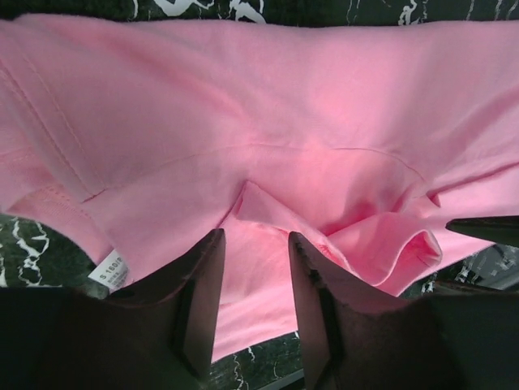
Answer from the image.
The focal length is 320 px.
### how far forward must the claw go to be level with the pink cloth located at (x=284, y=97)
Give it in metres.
0.048 metres

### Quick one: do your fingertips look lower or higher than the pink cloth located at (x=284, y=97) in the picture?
lower

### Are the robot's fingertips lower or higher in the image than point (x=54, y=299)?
higher

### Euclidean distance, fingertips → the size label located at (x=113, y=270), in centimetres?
7.8 centimetres

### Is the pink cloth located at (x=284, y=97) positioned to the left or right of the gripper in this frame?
right

